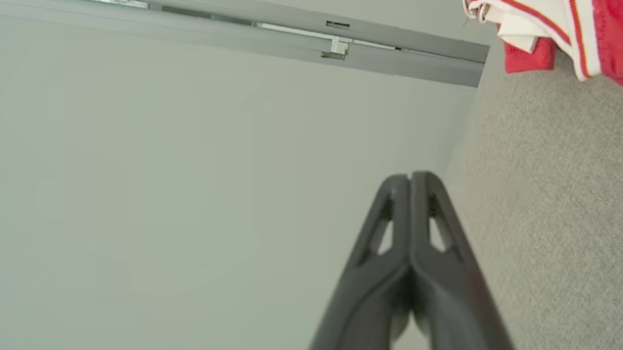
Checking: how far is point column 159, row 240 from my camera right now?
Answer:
61.3 centimeters
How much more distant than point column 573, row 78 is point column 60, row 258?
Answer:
39.3 centimeters
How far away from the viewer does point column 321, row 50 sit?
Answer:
47.6 centimeters
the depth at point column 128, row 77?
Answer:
49.5 centimeters
